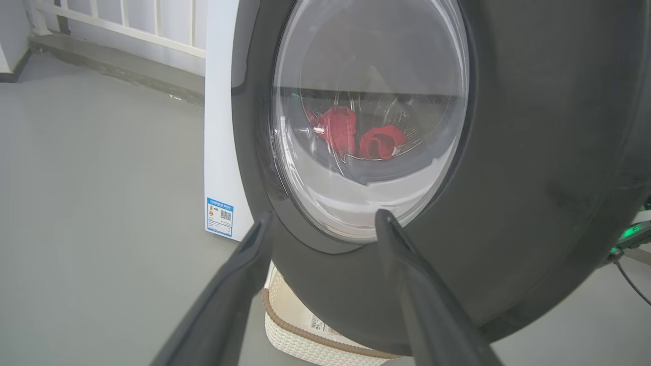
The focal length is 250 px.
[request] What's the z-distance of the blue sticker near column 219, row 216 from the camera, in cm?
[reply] Maybe 58.2 centimeters.
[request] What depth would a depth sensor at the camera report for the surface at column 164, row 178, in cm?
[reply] Around 69.7 centimeters.
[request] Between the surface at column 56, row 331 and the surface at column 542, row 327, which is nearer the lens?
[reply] the surface at column 56, row 331
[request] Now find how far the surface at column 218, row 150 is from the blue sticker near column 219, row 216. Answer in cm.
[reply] About 16.8 centimeters apart.
